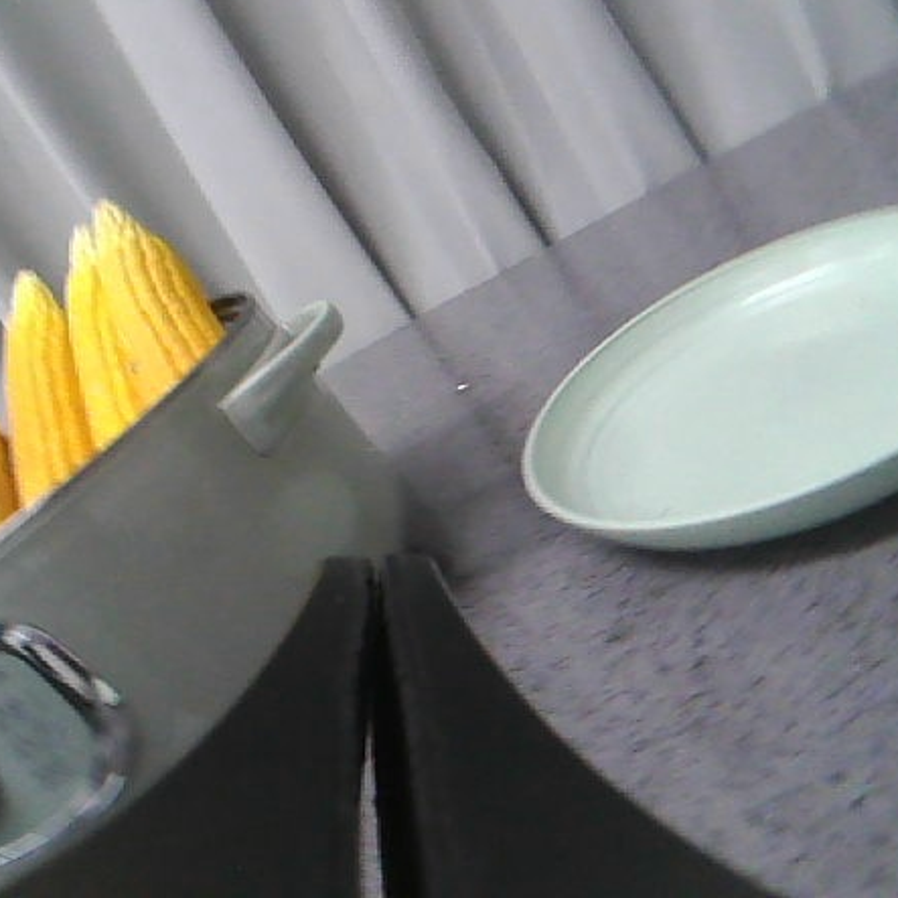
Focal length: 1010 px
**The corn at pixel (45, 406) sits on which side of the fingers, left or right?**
Left

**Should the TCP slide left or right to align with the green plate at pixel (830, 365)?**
Right

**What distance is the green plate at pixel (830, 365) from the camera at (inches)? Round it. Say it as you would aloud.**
Fifteen inches

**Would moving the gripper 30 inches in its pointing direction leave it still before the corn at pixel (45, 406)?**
No

